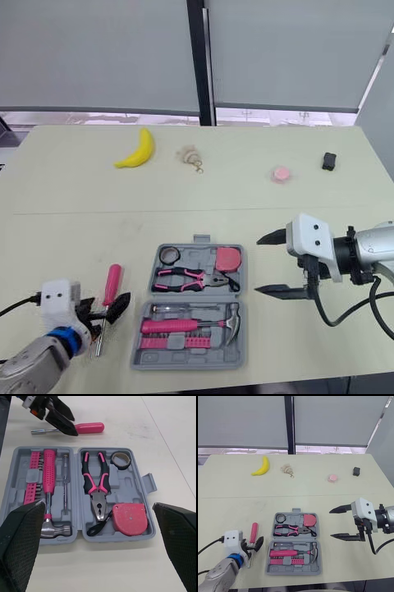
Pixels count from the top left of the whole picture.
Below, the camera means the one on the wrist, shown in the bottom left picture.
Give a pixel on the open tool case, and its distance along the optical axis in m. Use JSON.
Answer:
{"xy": [78, 498], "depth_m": 0.274}

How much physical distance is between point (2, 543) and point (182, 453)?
0.443m

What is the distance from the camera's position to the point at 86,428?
1.239 feet

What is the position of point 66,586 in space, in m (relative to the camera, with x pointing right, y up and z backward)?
(-0.044, -0.129, -0.217)

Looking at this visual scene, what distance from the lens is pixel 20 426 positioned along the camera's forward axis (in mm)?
371

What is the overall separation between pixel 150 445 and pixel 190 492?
0.146 meters

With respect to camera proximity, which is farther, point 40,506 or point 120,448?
point 120,448

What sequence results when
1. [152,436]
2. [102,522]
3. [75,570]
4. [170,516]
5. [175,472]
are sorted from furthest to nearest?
[152,436] > [175,472] > [102,522] > [75,570] > [170,516]

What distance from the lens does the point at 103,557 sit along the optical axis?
0.803ft

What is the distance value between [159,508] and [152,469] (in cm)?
28.4

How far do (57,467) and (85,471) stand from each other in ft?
0.189

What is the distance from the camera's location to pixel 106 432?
403 mm

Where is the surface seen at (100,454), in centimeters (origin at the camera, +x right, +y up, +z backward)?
(0.5, 8.2, -33.2)

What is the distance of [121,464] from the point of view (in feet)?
1.107

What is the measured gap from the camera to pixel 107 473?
0.310 metres

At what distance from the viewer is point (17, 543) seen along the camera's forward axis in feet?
0.200

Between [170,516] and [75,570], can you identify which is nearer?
[170,516]

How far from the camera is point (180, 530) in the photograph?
7.6 centimetres
